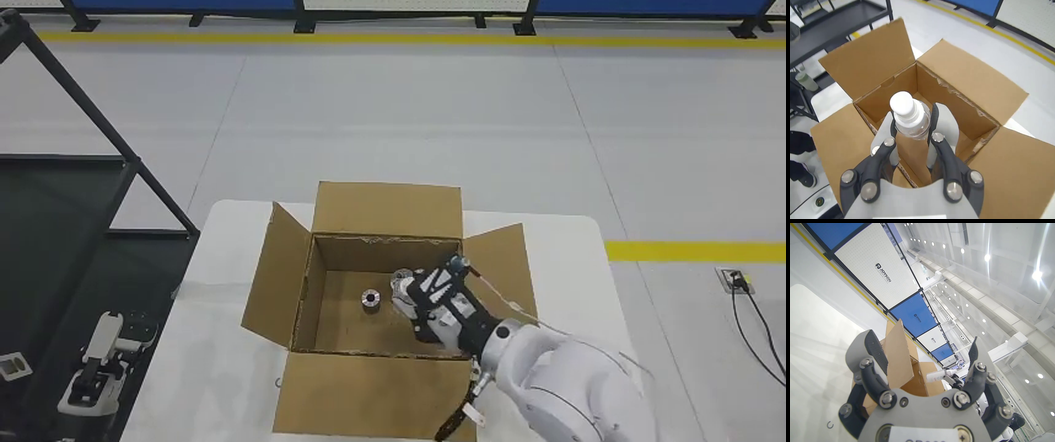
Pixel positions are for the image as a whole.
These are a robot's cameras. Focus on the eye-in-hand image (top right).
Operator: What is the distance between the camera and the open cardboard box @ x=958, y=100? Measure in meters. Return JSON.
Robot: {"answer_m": 0.324}
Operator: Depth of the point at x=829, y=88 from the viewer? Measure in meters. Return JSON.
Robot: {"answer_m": 0.522}
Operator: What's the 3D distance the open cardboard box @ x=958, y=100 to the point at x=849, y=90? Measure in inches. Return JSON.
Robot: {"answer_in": 11.4}
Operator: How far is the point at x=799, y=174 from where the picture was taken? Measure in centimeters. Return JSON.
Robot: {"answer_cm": 72.2}
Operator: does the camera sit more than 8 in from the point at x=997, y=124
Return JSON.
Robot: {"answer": true}
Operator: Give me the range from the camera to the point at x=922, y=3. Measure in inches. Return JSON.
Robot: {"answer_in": 89.6}
